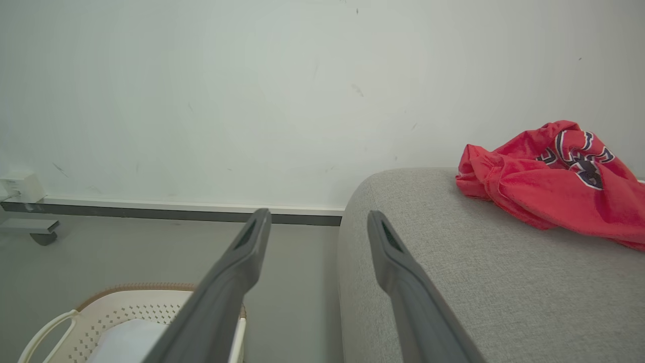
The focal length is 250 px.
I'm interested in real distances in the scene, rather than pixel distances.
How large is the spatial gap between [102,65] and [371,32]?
65.9cm

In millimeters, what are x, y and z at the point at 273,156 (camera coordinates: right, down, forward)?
(-141, -132, 711)

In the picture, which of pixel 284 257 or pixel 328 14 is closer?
pixel 328 14

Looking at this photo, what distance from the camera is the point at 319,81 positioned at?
0.601 m

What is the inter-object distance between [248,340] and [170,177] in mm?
535

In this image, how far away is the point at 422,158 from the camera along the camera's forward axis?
71.0 centimetres

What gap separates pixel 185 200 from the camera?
797mm

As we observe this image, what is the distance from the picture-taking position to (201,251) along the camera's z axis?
72.9 centimetres

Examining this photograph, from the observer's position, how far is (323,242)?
0.783 metres

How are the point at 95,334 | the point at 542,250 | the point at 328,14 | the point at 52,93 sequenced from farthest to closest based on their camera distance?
the point at 52,93
the point at 328,14
the point at 95,334
the point at 542,250

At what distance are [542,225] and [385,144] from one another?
0.462 metres

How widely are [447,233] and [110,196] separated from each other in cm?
98.5

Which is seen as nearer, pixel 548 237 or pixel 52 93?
pixel 548 237

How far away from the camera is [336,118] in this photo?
649mm

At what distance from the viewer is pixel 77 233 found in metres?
0.758

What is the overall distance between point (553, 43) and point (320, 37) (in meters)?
0.550

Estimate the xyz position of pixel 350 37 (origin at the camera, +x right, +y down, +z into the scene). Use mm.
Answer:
(65, -373, 548)

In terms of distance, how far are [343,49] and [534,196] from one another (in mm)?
494

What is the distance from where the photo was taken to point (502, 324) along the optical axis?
0.203m

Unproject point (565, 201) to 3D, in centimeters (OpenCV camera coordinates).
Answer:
(27.3, 0.0, 26.2)

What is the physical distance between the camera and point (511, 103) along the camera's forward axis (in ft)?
2.029

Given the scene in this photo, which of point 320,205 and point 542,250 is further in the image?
point 320,205

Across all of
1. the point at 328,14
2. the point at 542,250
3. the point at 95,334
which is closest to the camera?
the point at 542,250
